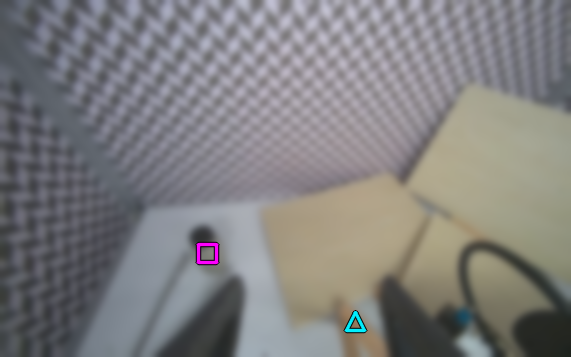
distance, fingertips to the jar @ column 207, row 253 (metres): 0.380
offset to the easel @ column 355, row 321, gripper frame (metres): right: 0.114, down: 0.297, forward: 0.163
